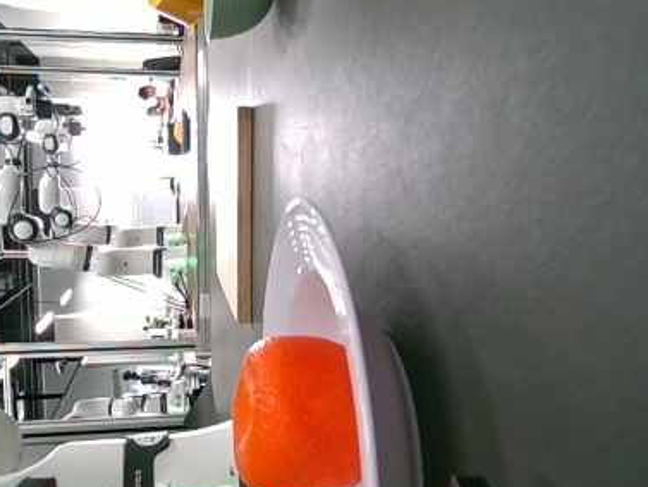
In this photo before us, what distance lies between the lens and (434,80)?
0.234 metres

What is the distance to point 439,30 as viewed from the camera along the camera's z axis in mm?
228

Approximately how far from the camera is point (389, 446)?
199mm

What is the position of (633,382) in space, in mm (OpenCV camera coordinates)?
(62, 28, 136)

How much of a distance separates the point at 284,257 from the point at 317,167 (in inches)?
3.84

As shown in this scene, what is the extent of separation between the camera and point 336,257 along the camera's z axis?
0.220 m

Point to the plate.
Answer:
(313,262)

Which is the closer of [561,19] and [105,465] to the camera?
[561,19]

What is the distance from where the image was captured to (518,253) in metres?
0.180

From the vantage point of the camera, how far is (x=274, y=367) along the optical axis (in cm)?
26.5

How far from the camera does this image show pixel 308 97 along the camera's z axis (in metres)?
0.432

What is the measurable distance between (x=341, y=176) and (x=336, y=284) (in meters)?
0.138

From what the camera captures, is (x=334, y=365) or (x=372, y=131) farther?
(x=372, y=131)

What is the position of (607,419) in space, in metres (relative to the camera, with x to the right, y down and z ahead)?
(0.060, 0.037, 0.144)

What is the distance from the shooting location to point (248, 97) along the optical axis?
729mm

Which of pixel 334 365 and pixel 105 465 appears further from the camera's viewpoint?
pixel 105 465

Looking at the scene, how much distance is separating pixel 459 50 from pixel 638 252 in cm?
10.2

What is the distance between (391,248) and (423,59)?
0.078m
